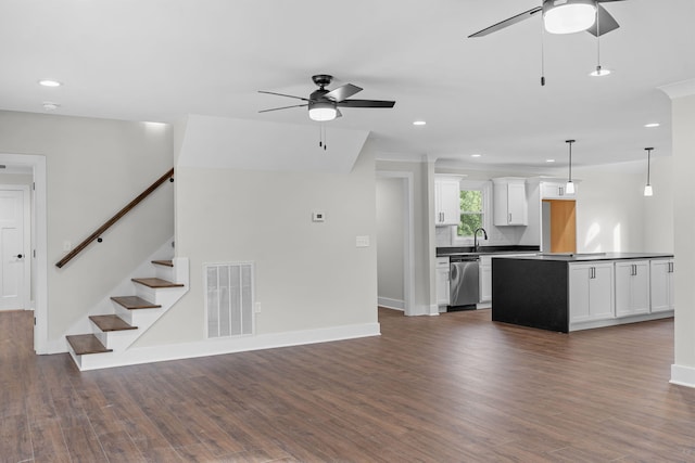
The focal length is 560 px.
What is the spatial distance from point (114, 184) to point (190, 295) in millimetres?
1621

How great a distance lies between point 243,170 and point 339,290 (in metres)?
1.86

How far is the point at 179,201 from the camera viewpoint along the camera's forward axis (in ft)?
19.3

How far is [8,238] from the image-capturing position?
30.8ft

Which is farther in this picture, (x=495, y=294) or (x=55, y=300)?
(x=495, y=294)

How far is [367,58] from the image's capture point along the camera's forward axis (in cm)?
384

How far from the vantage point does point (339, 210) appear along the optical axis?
271 inches

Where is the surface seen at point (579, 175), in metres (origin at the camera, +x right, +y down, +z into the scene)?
(4.78, -1.16, 11.46)

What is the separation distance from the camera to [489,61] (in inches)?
156

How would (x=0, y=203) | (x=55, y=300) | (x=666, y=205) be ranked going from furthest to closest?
1. (x=666, y=205)
2. (x=0, y=203)
3. (x=55, y=300)

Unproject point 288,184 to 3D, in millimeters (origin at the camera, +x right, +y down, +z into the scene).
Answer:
(-698, -550, 6551)

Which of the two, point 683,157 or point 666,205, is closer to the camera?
point 683,157

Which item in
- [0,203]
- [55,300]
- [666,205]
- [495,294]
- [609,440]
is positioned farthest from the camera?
[666,205]

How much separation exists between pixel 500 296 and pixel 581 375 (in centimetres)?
291

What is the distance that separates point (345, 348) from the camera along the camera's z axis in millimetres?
6203

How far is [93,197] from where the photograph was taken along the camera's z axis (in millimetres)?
6203

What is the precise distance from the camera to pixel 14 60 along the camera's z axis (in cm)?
386

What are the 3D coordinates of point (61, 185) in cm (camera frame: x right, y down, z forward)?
(-310, -49, 602)

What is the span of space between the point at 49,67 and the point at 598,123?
18.4 feet

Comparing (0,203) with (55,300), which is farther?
(0,203)

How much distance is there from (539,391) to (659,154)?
657cm

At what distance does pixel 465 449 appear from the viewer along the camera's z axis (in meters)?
3.25

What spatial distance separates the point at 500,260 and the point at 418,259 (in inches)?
55.5
